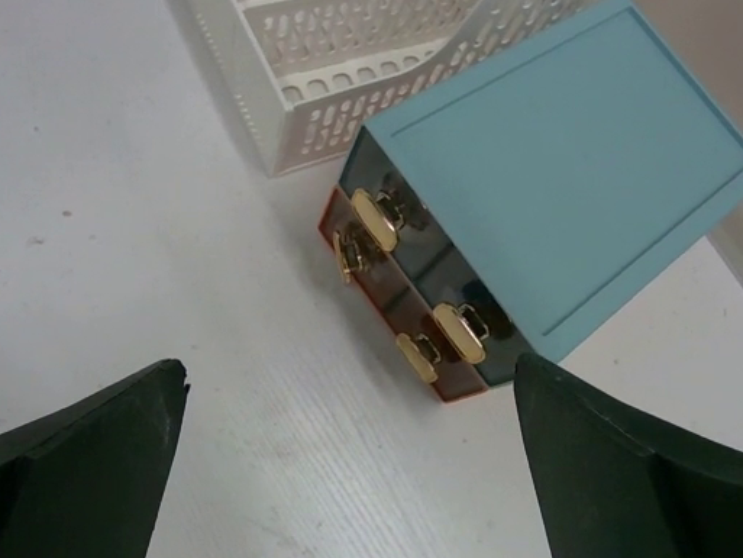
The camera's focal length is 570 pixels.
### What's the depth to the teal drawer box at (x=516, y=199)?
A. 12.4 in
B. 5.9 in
A

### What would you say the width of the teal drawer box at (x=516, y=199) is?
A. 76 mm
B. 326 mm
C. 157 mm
C

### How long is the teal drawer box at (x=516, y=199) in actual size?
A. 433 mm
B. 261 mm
B

